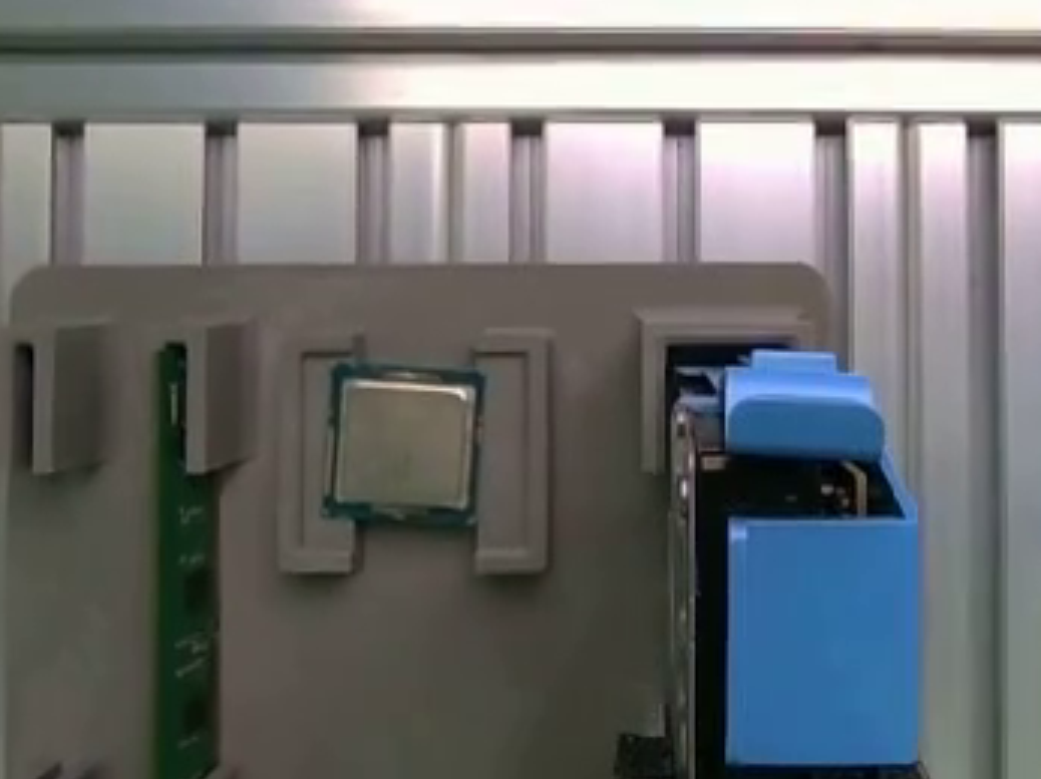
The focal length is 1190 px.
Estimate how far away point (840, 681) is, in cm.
12.1
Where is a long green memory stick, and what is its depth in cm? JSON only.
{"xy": [182, 497], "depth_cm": 27.9}
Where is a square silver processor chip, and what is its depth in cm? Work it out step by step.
Pixel: (404, 422)
Opposite edges: (400, 517), (408, 370)
Span in the image = sqrt((408 - 400)^2 + (517 - 370)^2) = 147 px
True span ≈ 3.6 cm
Depth = focal length * true span / span in the image = 1190 * 3.6 / 147 = 29.1 cm
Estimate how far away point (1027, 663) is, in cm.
30.9
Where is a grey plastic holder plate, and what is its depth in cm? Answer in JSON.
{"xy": [431, 690], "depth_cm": 29.7}
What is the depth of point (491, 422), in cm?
29.0
